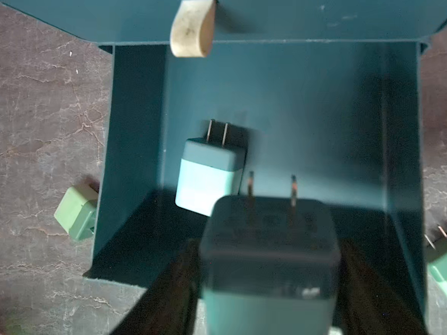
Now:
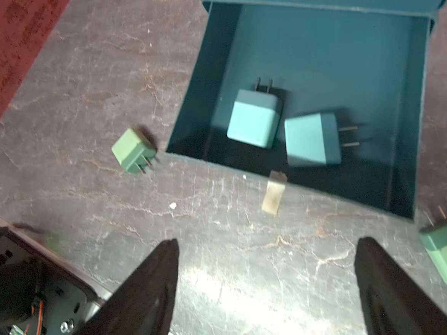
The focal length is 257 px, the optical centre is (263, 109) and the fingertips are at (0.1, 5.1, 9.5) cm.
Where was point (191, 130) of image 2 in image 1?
[129, 210]
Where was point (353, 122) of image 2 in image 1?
[332, 164]
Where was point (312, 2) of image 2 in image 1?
[247, 38]
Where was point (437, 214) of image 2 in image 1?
[436, 232]
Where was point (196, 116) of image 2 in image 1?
[132, 186]
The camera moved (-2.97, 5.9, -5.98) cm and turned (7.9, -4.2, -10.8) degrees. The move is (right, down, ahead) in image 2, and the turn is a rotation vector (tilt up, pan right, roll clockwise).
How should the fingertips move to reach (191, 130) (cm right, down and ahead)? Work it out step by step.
Match in image 1: (129, 210)
Lens distortion: small
Corrected for the turn = (129, 210) rotated by (-7.9, 4.2, 10.8) degrees = (125, 222)
Shift in y = 222 − 130 = 92 px
Pixels from centre = 222 − 109 = 113 px
Depth = (focal length × move down − pixels from centre × move ahead) ÷ shift = (257 × 5.9 − 113 × (-5.98)) ÷ 92 = (1516.3 − (-675.74)) ÷ 92 = 2192.04 ÷ 92 = 23.8 cm
Right of the camera ≈ -6.7 cm
Down from the camera ≈ 1.8 cm
Offset = (right, down, depth) − fingertips = (-6.7, 1.8, 23.8) − (0.1, 5.1, 9.5) = (-6.8, -3.3, 14.3) cm
Between the fingers? no
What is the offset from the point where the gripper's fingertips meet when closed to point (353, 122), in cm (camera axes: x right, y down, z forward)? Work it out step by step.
Match in image 1: (332, 164)
Lens distortion: small
Corrected for the turn = (332, 164) rotated by (-7.9, 4.2, 10.8) degrees = (340, 219)
Shift in y = 219 − 122 = 97 px
Pixels from centre = 219 − 109 = 110 px
Depth = (focal length × move down − pixels from centre × move ahead) ÷ shift = (257 × 5.9 − 110 × (-5.98)) ÷ 97 = (1516.3 − (-657.8)) ÷ 97 = 2174.1 ÷ 97 = 22.4 cm
Right of the camera = (x − centre x) × depth ÷ focal length = (353 − 263) × 22.4 ÷ 257 = 7.8 cm
Down from the camera = (y − centre y) × depth ÷ focal length = (122 − 109) × 22.4 ÷ 257 = 1.1 cm
Offset = (right, down, depth) − fingertips = (7.8, 1.1, 22.4) − (0.1, 5.1, 9.5) = (7.7, -4.0, 12.9) cm
Between the fingers? no
